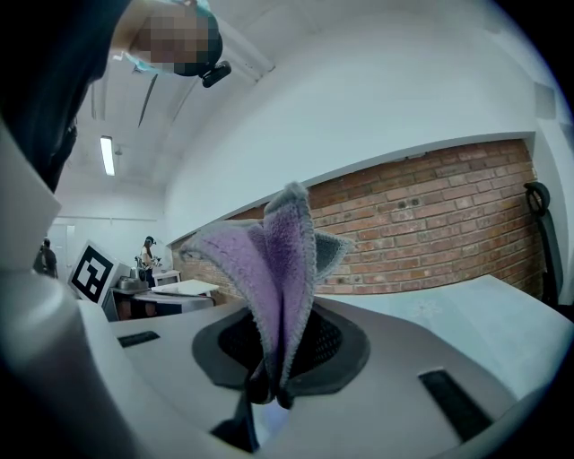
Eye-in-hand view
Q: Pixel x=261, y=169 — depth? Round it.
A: Approx. 35 in.
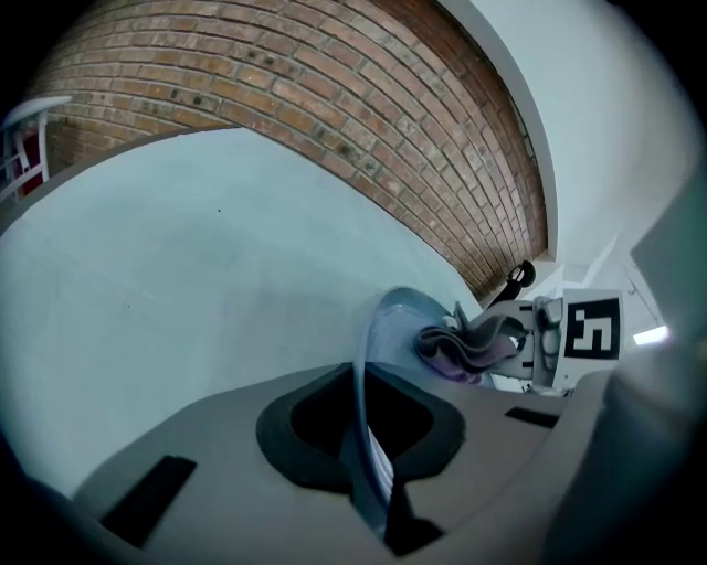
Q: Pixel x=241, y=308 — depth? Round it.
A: Approx. 4 in.
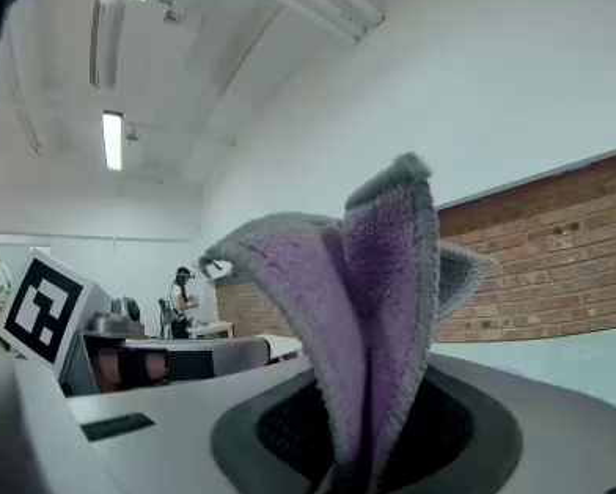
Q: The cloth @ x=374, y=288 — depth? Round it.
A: Approx. 3 in.
